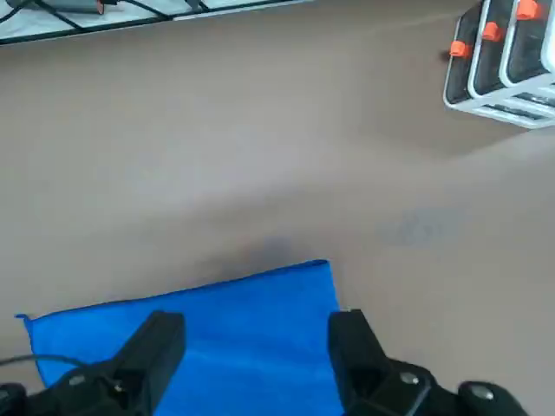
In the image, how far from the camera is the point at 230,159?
1.411ft

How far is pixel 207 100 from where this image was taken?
42.1 centimetres

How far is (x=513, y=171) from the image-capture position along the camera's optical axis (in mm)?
497

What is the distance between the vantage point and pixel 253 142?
434 mm

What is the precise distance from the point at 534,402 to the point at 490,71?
0.509m

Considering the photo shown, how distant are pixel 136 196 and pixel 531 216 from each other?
56.8 centimetres

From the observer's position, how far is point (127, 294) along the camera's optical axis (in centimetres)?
41.9

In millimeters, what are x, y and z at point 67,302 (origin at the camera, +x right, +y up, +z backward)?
(-261, -111, -407)

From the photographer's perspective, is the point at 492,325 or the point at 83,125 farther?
the point at 492,325

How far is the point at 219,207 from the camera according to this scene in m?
0.432

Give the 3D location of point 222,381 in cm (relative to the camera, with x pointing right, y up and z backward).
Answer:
(-7.6, -22.5, -44.0)

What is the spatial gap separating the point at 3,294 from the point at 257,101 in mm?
385

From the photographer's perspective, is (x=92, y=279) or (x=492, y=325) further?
(x=492, y=325)

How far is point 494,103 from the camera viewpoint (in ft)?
1.416

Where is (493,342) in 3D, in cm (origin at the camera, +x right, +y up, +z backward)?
(32.7, -20.1, -50.8)

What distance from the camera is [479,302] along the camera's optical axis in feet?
1.641

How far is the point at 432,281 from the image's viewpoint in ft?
1.593

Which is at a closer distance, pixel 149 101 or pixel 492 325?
pixel 149 101

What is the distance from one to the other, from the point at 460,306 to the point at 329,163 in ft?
0.957

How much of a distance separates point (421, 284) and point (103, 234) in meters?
0.435

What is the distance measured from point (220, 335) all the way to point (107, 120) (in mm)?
305
